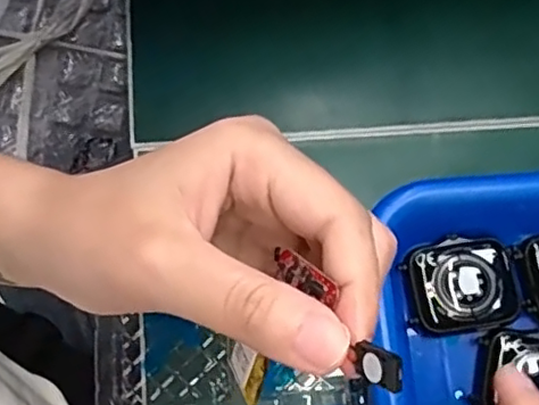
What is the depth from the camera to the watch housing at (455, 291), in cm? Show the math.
Edge pixels: (411, 296), (512, 274)
Physical size parallel to the image plane ~ 4.1 cm
Size in the image = sqrt((512 - 411)**2 + (296 - 274)**2) = 103 px
Focal length ~ 670 px
Depth = focal length * physical size / size in the image = 670 * 4.1 / 103 = 26.7 cm
